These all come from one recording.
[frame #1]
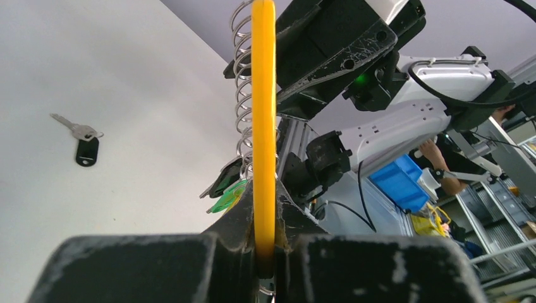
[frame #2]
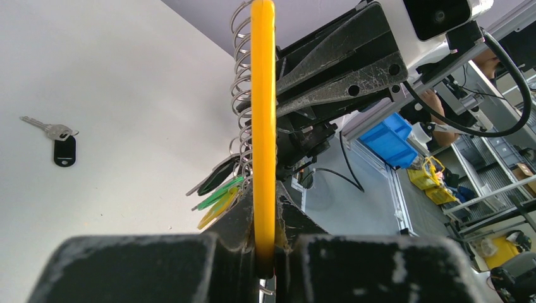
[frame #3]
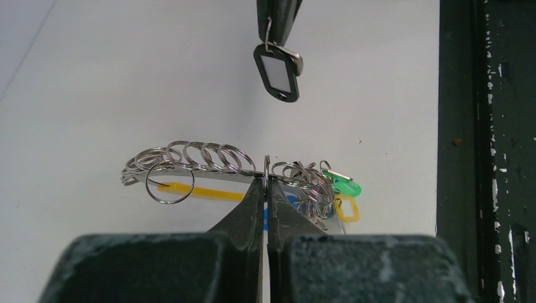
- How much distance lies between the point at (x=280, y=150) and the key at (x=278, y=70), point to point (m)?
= 0.157
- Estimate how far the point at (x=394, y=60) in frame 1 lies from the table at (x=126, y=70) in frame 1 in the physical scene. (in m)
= 0.426
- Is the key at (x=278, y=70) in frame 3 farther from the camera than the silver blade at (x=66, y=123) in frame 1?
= No.
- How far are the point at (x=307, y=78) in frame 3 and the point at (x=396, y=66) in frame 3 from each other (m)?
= 0.095
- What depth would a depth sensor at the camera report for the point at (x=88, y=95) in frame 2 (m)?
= 0.405
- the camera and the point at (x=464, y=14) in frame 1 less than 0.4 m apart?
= No.
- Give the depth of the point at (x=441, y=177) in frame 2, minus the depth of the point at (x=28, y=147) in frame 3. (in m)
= 3.436
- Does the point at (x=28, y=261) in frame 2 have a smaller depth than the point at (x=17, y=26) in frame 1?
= Yes.
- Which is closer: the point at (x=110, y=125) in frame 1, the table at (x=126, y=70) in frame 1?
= point at (x=110, y=125) in frame 1
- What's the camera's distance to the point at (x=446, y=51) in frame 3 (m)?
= 0.293
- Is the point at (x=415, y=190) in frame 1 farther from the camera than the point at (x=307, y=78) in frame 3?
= Yes.
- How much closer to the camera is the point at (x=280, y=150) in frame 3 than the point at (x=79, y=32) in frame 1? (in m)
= 0.149
